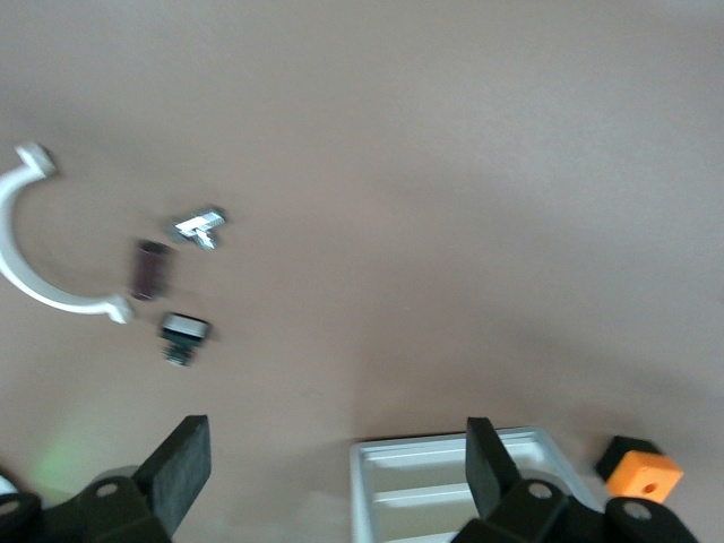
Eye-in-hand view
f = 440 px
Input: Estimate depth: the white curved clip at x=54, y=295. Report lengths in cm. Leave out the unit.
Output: 48.7
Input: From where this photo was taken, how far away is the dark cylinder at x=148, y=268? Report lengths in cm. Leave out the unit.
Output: 47.5
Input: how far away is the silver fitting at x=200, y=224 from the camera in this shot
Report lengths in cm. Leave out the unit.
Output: 46.5
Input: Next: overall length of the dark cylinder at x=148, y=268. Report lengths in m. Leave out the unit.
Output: 0.065
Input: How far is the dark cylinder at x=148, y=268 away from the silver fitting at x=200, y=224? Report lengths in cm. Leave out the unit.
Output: 7.7
